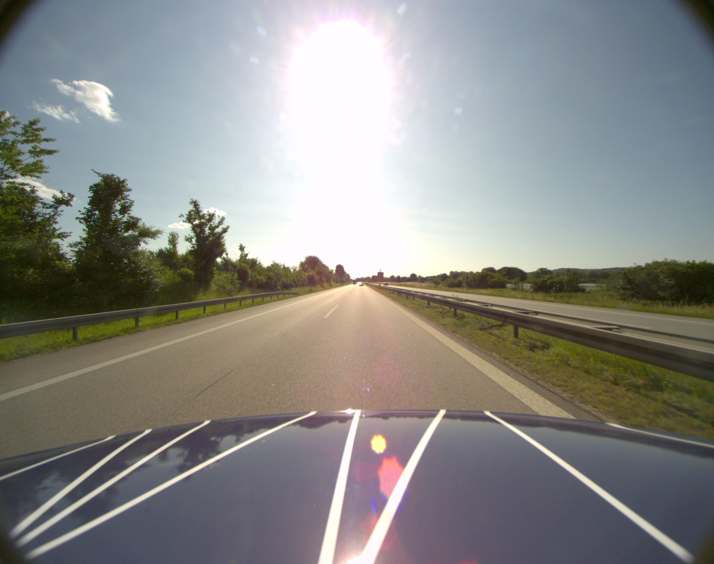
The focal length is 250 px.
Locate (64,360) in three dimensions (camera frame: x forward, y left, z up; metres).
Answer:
(6.11, 7.16, -1.83)

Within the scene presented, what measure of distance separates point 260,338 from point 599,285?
39057mm

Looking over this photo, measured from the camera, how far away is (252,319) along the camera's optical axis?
11.9 m

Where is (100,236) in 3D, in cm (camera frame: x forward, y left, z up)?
(1211, 1249, 231)

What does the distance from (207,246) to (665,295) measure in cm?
3786

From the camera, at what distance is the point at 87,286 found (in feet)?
36.3

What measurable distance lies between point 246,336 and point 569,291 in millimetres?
36929

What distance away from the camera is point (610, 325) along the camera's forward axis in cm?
941

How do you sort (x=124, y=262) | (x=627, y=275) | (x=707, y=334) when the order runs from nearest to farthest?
1. (x=707, y=334)
2. (x=124, y=262)
3. (x=627, y=275)

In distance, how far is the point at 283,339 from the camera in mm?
7570

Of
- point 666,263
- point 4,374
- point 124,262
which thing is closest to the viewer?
point 4,374

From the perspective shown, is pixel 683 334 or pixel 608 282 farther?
pixel 608 282

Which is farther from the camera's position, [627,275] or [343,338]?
[627,275]

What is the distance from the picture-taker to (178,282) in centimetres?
1991

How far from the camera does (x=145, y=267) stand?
13015 millimetres

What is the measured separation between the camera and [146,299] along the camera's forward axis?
1457 cm

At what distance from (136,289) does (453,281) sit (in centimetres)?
6861

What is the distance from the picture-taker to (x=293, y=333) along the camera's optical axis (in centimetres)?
835

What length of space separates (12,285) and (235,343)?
9.73m

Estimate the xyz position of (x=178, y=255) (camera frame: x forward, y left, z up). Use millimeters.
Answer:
(22205, 15947, 2610)

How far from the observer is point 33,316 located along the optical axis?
940cm

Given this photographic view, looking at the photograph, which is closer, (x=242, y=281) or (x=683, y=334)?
(x=683, y=334)

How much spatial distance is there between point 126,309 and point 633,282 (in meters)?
39.5
